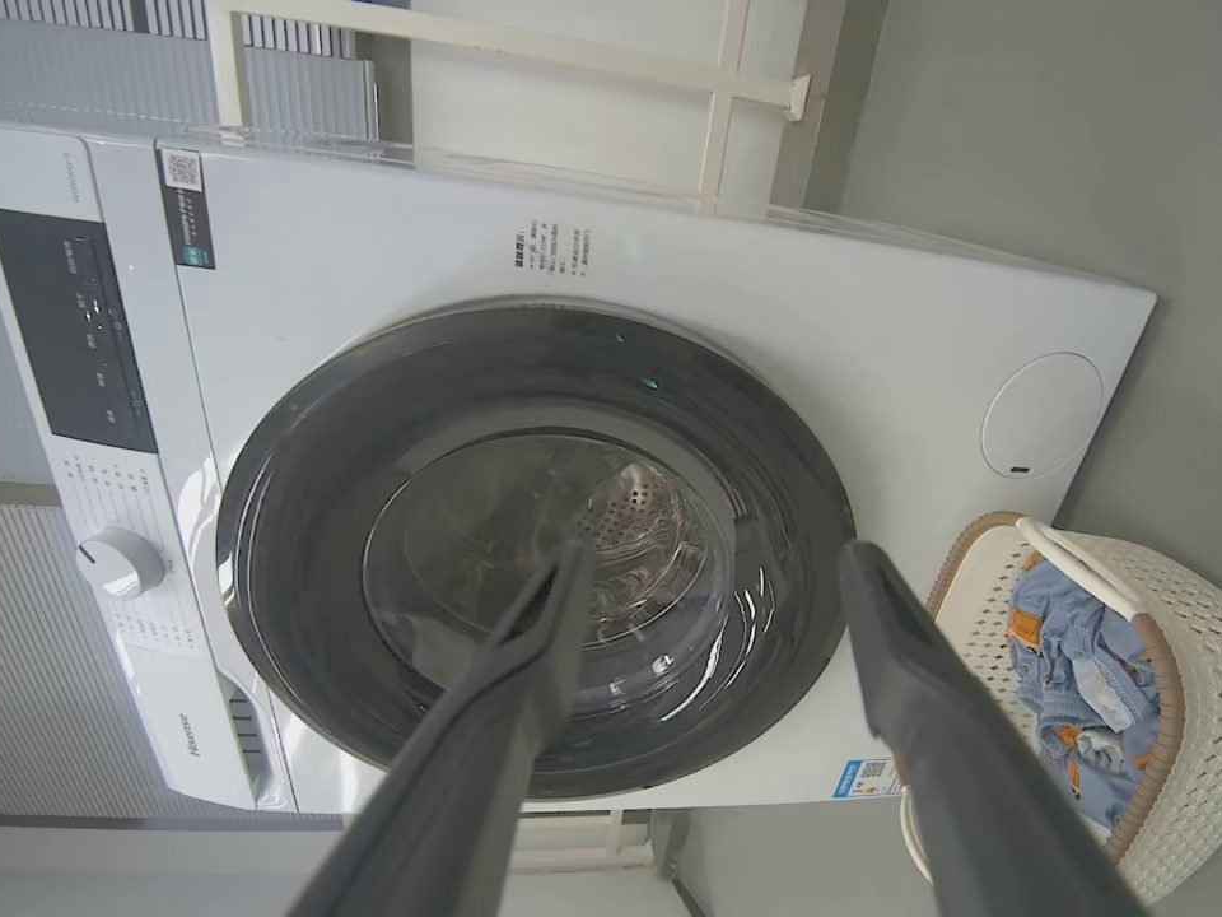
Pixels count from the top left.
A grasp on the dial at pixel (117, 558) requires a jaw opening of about 50 mm.
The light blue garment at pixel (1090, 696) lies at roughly 429 mm from the camera.
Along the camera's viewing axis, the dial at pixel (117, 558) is 435 mm out.
